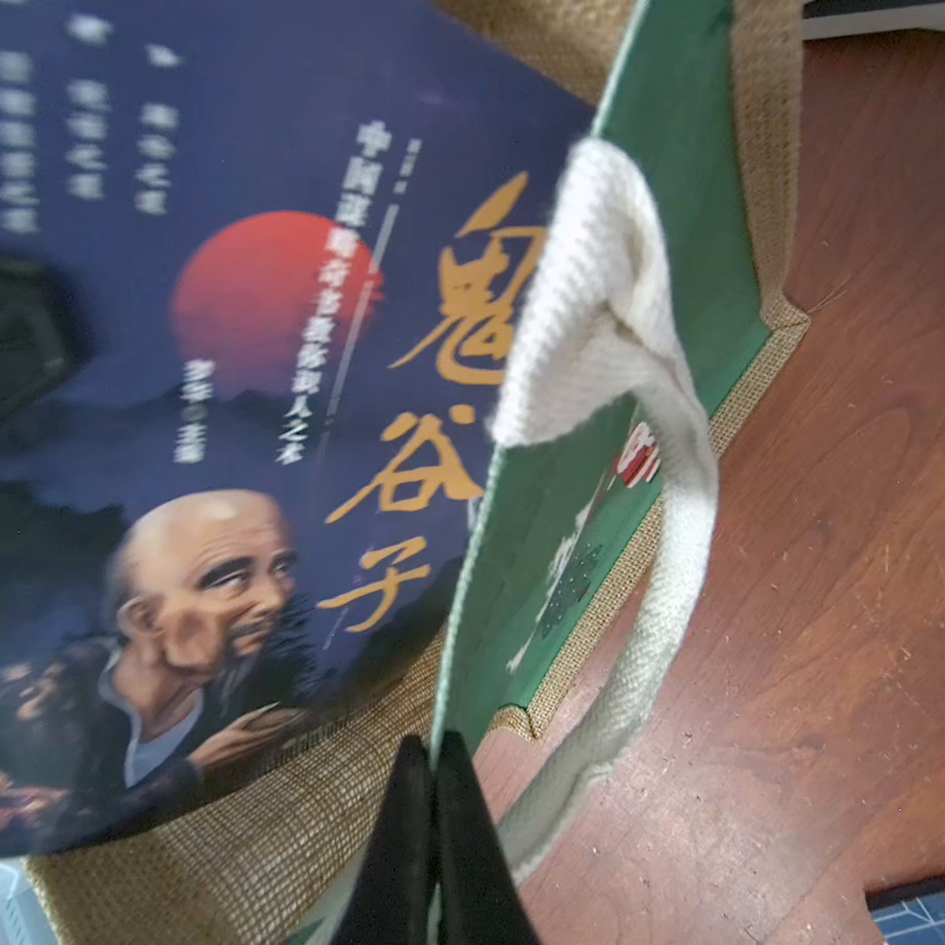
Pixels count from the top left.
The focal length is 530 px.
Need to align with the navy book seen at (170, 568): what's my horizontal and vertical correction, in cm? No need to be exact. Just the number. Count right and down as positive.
[-7, -1]

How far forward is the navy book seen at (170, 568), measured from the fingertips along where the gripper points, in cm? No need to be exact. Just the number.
5

